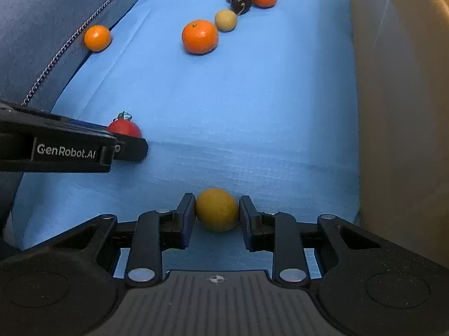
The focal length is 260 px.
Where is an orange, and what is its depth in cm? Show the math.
Location: (200, 35)
Endpoints: (181, 37), (218, 37)
Size in pixels = 218 - 181 = 37 px
Actual size ≈ 3.8 cm
Depth = focal length · actual size / size in pixels = 260 · 3.8 / 37 = 26.7 cm
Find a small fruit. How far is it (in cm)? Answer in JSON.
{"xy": [224, 19], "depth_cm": 26.6}
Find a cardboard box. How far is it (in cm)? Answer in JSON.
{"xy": [410, 117], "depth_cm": 9.9}
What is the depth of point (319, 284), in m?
0.051
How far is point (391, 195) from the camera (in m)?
0.108
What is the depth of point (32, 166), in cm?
8.1
